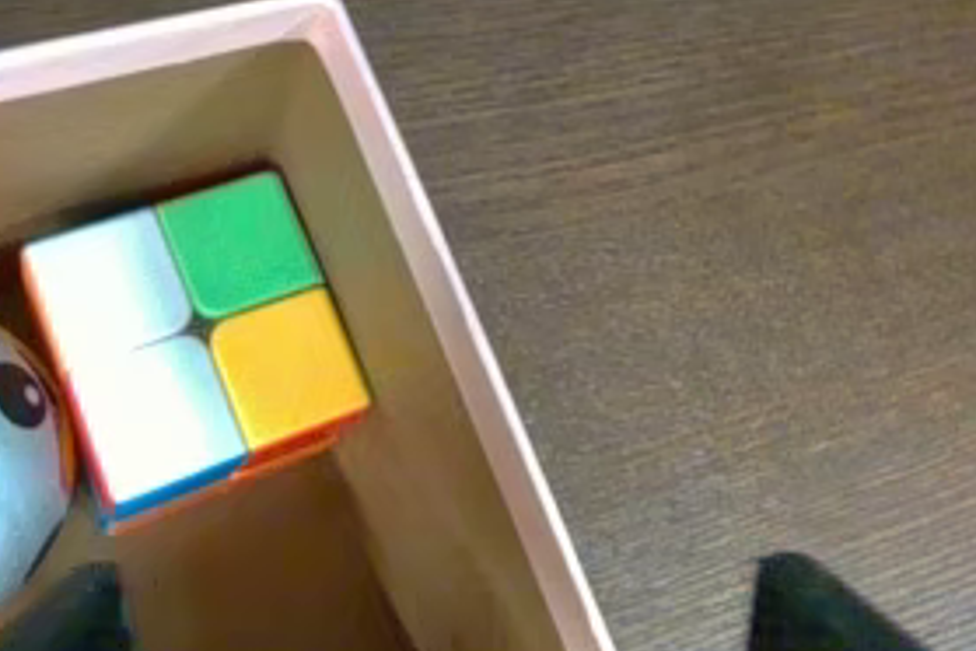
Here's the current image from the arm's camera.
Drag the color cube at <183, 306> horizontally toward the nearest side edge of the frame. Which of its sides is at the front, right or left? left
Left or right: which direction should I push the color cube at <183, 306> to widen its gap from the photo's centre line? left
